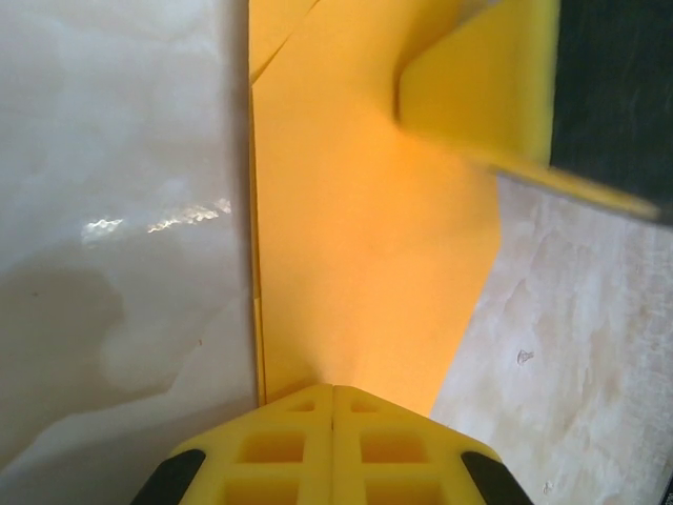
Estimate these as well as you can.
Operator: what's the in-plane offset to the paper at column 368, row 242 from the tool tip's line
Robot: right by 0.008 m and up by 0.030 m
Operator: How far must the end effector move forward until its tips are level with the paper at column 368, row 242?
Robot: 0.024 m
